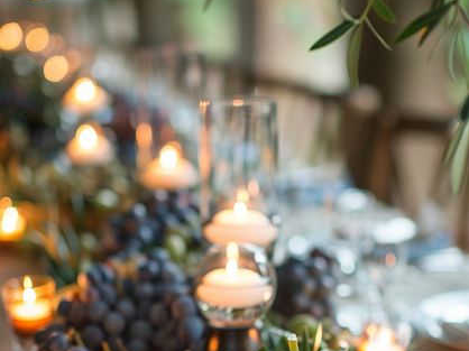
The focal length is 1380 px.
(1) How far does the floating candle @ [233, 285] lie from the point of view of this shot, in cm? Leave out the unit.
Solution: 102.0
(2) Quick check: width of the floating candle @ [233, 285], in cm? Leave out the unit.
Solution: 5.3
